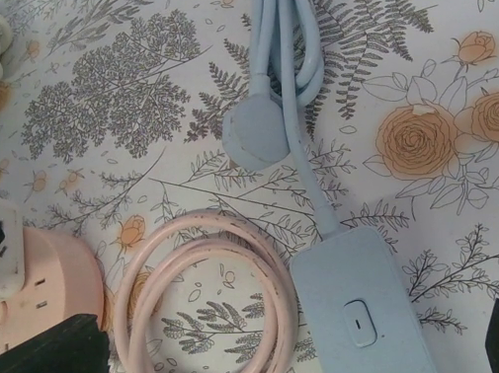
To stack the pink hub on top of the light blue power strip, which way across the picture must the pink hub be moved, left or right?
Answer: right
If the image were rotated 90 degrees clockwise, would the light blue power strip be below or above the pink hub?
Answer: below
